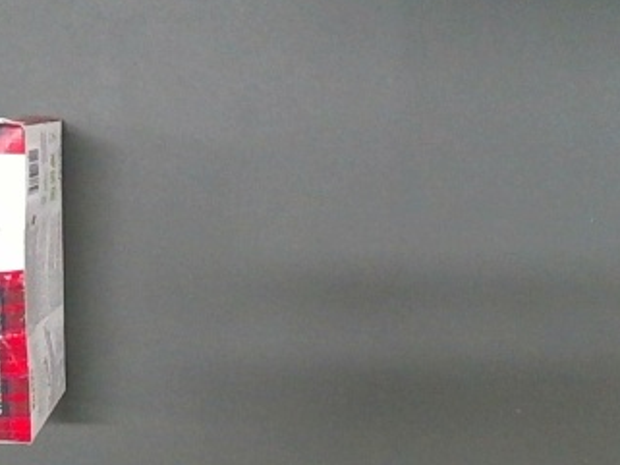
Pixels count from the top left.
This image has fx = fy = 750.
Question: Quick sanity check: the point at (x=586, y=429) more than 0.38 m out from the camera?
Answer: Yes.

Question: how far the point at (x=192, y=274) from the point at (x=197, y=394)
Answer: 9.2 cm.

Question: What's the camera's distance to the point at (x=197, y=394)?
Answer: 55.5 cm.

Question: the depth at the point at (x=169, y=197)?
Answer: 53.0 cm.

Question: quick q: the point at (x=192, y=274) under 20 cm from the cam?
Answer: No.

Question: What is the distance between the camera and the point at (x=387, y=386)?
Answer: 56.9 cm.

